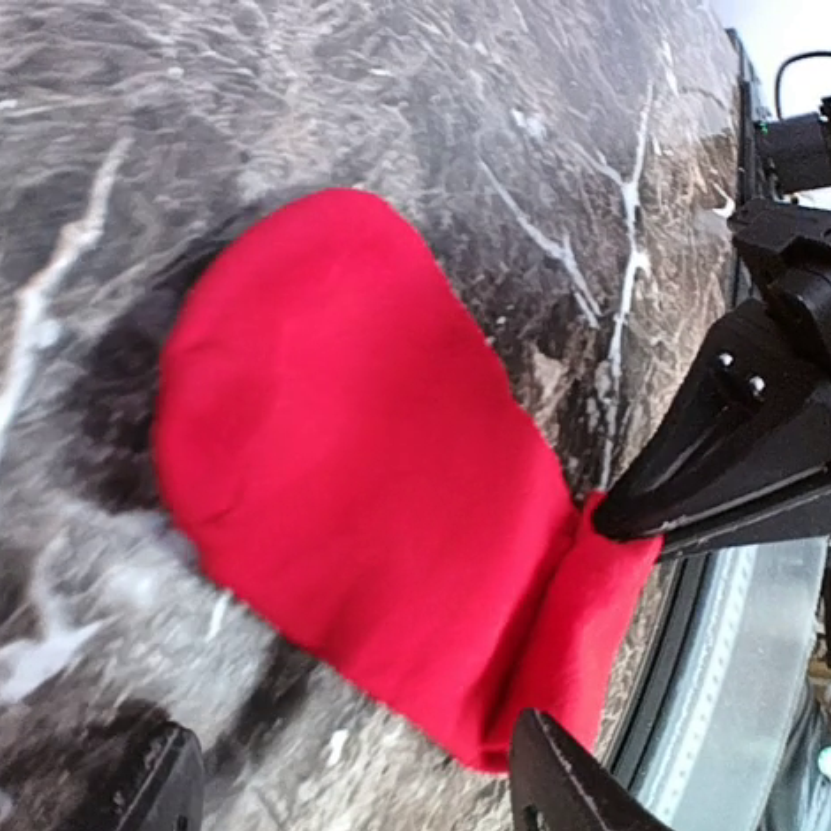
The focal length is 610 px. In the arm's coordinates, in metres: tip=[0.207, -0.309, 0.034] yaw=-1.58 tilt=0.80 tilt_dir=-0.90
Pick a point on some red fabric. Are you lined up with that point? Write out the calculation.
Red fabric: pixel (359, 478)
Where the gripper would land if it went straight down: (278, 701)
Gap right in the image ≈ 0.016 m
Gap up in the image ≈ 0.043 m
Image right, in the arm's axes = (cos(yaw), sin(yaw)) = (cos(-1.58), sin(-1.58)) = (-0.009, -1.000)
Image up, in the arm's axes = (-sin(yaw), cos(yaw)) = (1.000, -0.009)
Move = gap right * image right + gap up * image up = 0.016 * (-0.009, -1.000) + 0.043 * (1.000, -0.009) = (0.043, -0.016) m
Target = tip + move = (0.207, -0.309) + (0.043, -0.016) = (0.250, -0.325) m
Length of the move = sqrt(0.043^2 + (-0.016)^2) = 0.046 m
Lined up (within 0.02 m)? 0.046 >= 0.02, so no
